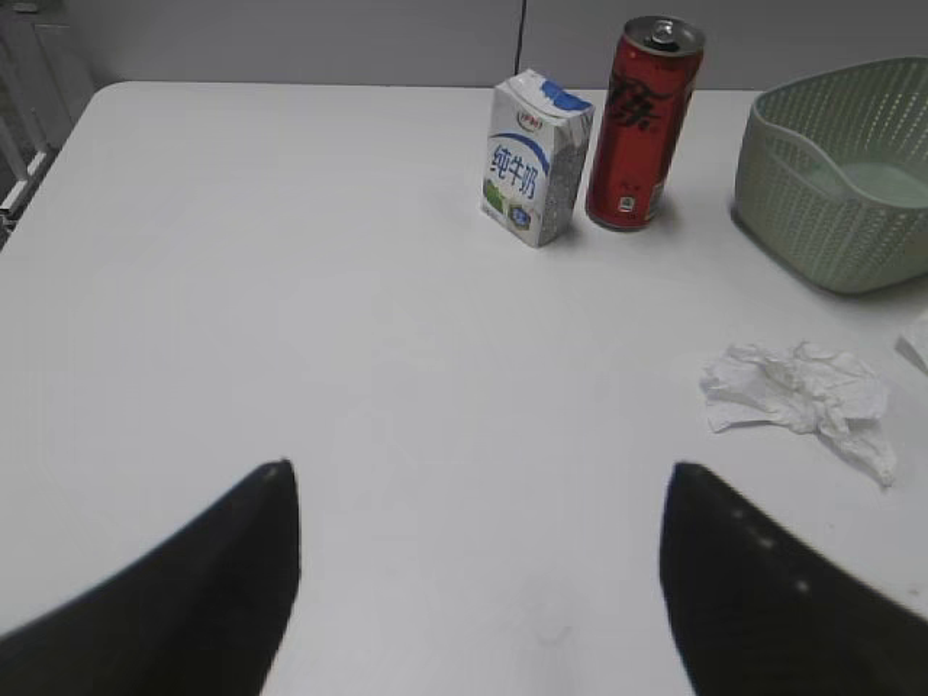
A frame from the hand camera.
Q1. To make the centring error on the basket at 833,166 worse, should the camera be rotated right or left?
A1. left

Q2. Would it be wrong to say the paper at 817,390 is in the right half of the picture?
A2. no

